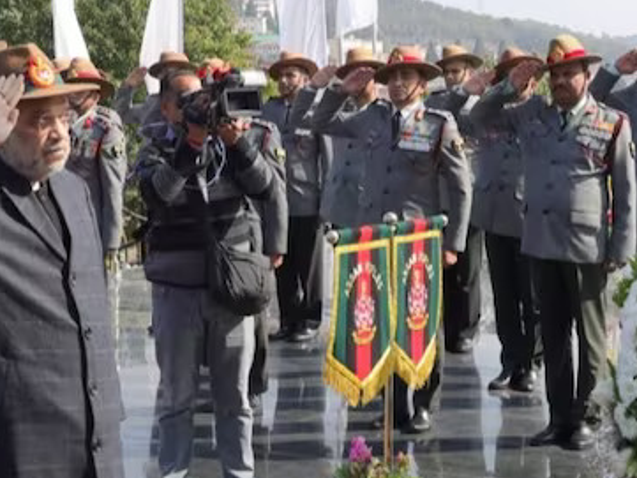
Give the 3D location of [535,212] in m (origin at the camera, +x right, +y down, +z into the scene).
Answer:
(1.06, -0.13, 8.27)

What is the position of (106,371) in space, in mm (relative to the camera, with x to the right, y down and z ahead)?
(-499, 312, 3959)

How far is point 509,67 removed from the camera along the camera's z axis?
9845mm

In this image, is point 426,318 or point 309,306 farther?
point 309,306

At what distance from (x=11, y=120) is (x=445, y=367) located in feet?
23.3

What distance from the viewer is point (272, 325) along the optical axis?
1237cm

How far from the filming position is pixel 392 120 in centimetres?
932

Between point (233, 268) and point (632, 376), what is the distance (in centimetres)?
236

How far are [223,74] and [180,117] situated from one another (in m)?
0.24

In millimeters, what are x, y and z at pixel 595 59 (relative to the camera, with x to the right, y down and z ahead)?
(1397, -908, 8546)

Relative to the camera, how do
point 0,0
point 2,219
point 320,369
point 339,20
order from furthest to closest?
point 0,0, point 339,20, point 320,369, point 2,219

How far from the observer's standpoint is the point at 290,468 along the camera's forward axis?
7.80 m

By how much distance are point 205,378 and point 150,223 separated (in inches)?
134

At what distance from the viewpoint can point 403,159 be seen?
361 inches

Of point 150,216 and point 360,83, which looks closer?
point 150,216

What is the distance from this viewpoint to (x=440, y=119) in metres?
9.10

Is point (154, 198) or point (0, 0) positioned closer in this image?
point (154, 198)

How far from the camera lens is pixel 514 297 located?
989 centimetres

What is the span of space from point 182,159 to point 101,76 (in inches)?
30.0

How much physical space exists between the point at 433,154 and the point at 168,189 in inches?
110

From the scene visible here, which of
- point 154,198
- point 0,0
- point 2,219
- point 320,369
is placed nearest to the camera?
point 2,219

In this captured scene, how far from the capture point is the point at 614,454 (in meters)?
4.70

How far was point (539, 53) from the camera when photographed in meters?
9.66
